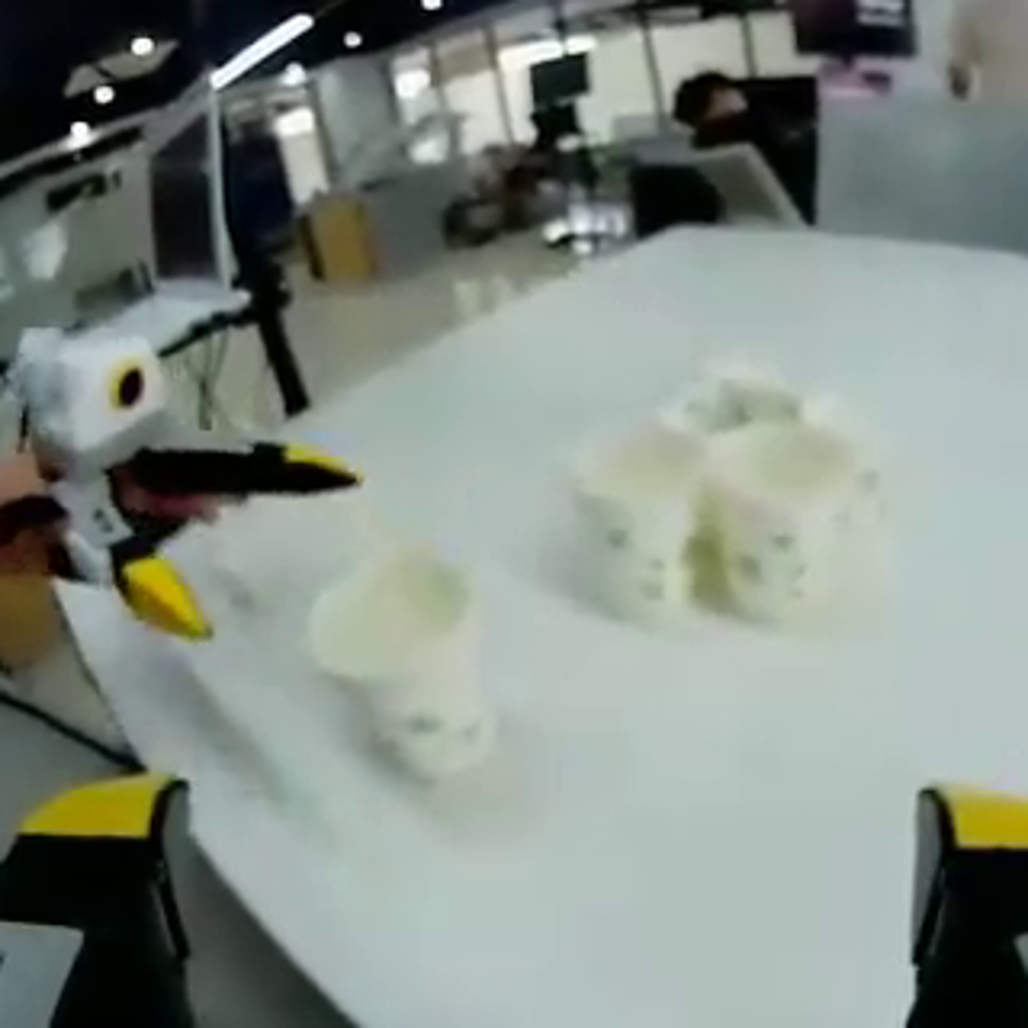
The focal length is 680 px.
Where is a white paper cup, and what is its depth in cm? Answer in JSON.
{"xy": [393, 628], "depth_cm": 28.8}
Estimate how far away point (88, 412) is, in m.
0.294
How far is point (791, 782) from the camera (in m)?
0.257
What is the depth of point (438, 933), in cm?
22.5
